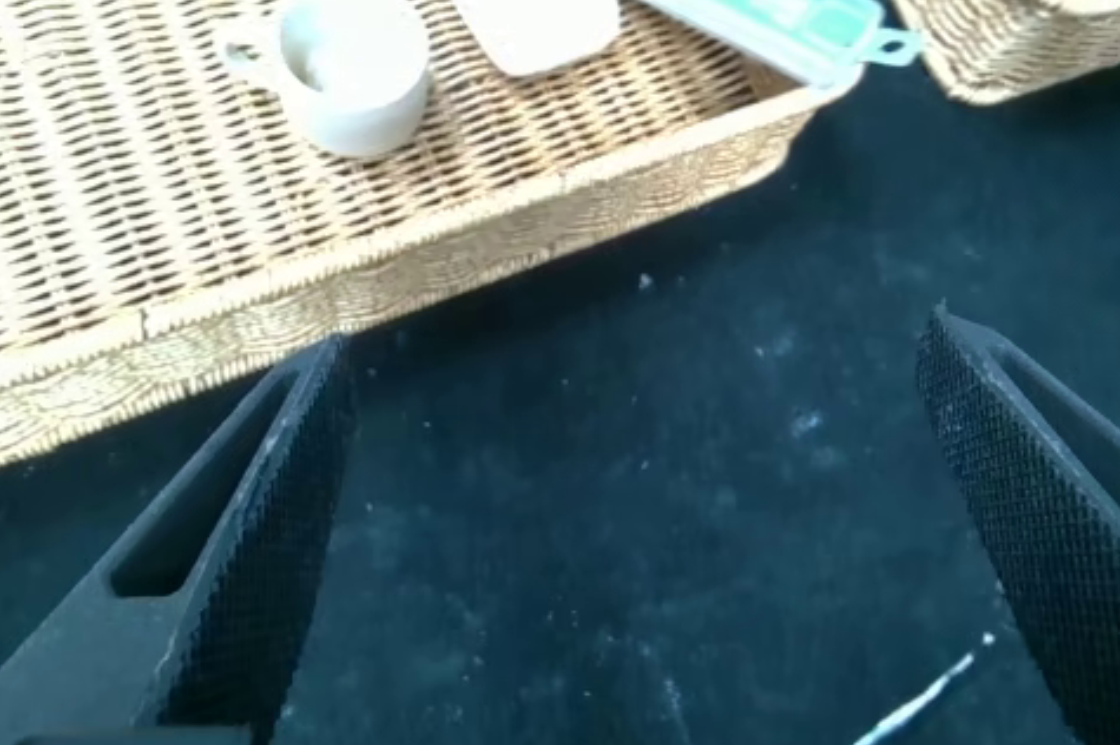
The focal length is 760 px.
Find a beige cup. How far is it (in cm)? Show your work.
Position in the image: (331, 50)
Opposite edges: (279, 98), (425, 31)
Size in pixels = sqrt((425 - 279)^2 + (98 - 31)^2) = 161 px
Physical size ≈ 5.6 cm
Depth = focal length * physical size / size in pixels = 760 * 5.6 / 161 = 26.4 cm
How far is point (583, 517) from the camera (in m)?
0.29
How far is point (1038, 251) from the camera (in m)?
0.36
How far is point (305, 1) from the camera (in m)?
0.27
